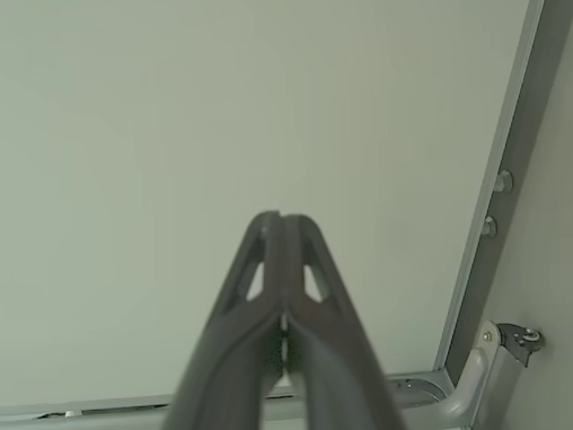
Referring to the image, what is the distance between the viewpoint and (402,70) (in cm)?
72.8

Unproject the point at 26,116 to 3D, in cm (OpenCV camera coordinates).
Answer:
(-33.4, -12.6, 69.2)

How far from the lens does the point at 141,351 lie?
0.95 m

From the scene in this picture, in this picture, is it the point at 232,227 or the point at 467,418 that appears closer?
the point at 232,227

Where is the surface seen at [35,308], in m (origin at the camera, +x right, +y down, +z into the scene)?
(-0.394, 0.147, 0.864)

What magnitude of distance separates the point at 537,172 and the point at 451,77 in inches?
8.43

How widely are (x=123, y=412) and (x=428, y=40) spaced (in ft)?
2.56

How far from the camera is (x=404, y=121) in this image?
0.77m

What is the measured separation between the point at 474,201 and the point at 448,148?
111mm

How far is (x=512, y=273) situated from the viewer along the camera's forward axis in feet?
3.03

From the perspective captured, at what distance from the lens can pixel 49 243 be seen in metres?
0.80

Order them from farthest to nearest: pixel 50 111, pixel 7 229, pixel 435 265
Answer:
pixel 435 265 > pixel 7 229 > pixel 50 111

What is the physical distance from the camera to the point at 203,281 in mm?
880

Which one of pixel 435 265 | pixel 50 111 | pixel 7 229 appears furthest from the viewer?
pixel 435 265

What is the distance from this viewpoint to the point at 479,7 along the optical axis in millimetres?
694

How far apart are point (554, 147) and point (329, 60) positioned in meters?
0.35

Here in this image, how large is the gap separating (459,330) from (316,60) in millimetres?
603

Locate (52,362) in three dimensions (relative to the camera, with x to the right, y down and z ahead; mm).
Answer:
(-395, 249, 933)

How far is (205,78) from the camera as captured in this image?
0.70 metres

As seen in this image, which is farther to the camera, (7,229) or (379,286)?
(379,286)

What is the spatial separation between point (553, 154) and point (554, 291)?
0.20 metres

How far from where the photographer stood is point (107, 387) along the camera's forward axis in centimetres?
98.2

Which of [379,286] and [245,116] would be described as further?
[379,286]
